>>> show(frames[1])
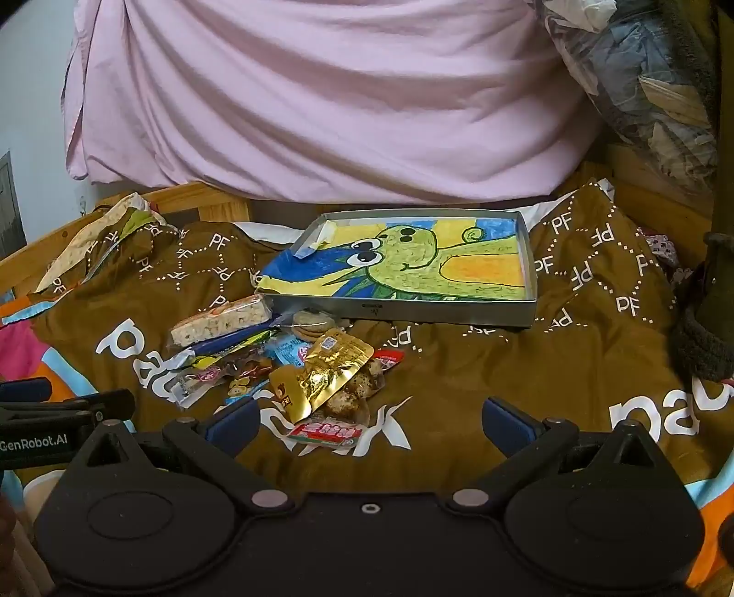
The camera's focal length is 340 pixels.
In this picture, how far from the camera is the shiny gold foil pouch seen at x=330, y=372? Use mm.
Its depth is about 324 millimeters.
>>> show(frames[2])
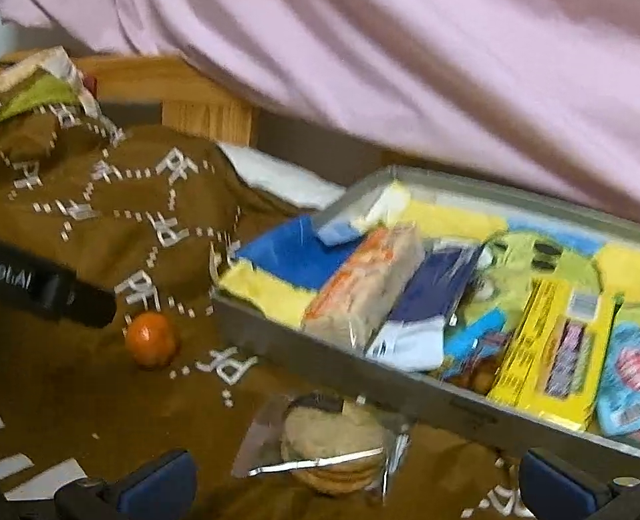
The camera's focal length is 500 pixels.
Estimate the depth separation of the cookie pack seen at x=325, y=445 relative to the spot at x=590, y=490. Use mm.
127 millimeters, approximately.
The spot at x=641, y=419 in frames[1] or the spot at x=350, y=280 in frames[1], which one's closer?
Pretty sure it's the spot at x=641, y=419 in frames[1].
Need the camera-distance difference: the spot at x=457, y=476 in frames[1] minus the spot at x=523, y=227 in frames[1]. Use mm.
-265 millimeters.
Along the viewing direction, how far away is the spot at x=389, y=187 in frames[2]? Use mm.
Looks like 469 millimeters.
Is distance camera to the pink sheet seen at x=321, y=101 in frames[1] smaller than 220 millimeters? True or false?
false
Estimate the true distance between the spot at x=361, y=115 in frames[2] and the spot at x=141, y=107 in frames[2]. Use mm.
284 millimeters or so.
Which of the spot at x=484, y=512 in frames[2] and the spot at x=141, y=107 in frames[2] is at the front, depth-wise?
It looks like the spot at x=484, y=512 in frames[2] is nearer.
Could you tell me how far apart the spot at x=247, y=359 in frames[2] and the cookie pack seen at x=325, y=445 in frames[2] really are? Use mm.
My estimate is 98 millimeters.
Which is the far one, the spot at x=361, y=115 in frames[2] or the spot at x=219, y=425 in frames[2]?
That's the spot at x=361, y=115 in frames[2].
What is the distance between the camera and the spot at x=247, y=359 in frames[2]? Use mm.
It's roughly 294 millimeters from the lens.
